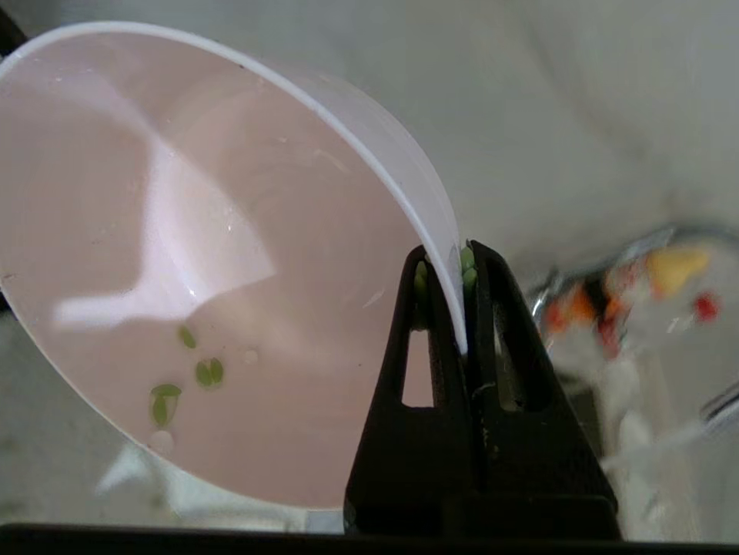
the pale pink bowl at (168,255) z-depth (centimeters) = 19.2
the surface at (210,98) z-depth (centimeters) = 15.9
the surface at (179,281) depth value (centimeters) = 19.6
viewer distance to the surface at (452,179) (centimeters) = 44.9
closer: the surface at (191,494) or the surface at (101,375) = surface at (101,375)
distance camera to the surface at (301,443) (centimeters) = 18.3
